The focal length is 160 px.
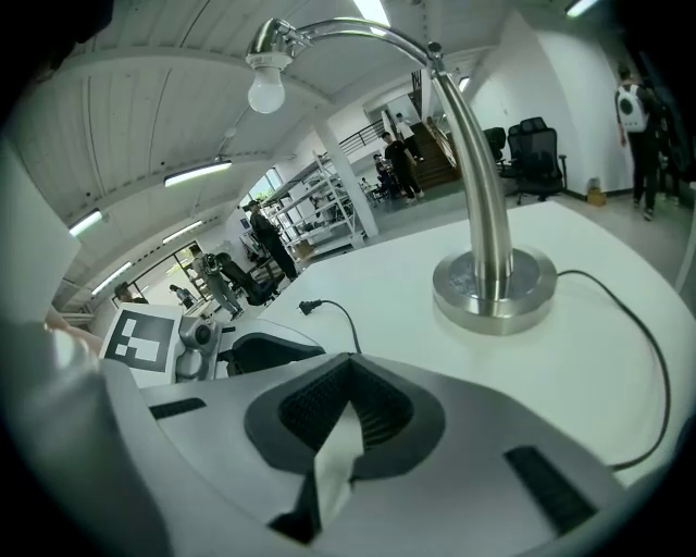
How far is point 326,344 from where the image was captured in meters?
0.226

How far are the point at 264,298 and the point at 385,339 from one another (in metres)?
2.226

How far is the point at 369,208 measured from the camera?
3155 mm

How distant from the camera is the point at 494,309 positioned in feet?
0.405

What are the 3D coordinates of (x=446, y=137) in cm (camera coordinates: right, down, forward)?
(262.0, -370.1, 329.0)

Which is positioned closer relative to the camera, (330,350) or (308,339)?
(308,339)

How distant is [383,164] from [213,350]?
5.178 metres

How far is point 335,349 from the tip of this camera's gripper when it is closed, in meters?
0.115

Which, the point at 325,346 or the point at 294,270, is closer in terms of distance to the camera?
the point at 325,346

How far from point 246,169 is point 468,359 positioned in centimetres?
476.7

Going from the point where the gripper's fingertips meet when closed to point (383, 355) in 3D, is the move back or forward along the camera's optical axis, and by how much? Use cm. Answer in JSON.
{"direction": "forward", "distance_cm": 6.5}

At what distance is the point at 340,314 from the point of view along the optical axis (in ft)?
0.894

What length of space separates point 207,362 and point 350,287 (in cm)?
26.9

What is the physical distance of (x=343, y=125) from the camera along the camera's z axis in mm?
4005

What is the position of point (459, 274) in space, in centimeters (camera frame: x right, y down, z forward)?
(13.8, 0.1, 18.4)

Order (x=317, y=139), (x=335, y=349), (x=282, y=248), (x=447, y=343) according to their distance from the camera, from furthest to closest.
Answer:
(x=317, y=139) → (x=282, y=248) → (x=335, y=349) → (x=447, y=343)

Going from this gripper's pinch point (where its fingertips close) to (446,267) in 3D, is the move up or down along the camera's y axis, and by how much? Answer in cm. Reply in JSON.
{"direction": "up", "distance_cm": 6.3}

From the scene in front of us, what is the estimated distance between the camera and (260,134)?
231.6 cm

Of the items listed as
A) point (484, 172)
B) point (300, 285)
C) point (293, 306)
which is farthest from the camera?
point (300, 285)

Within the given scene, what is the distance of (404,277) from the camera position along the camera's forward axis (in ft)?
0.916

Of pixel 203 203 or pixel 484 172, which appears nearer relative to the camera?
pixel 484 172

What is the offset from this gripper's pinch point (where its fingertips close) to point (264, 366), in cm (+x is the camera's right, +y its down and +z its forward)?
(-9.0, 5.2, 5.4)

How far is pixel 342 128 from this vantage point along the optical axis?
13.327 feet

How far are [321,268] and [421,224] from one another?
2739 mm

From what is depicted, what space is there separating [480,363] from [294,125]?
419.3 centimetres

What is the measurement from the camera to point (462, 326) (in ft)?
0.489

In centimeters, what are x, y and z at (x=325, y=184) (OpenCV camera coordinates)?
(-46.1, -173.7, 292.7)
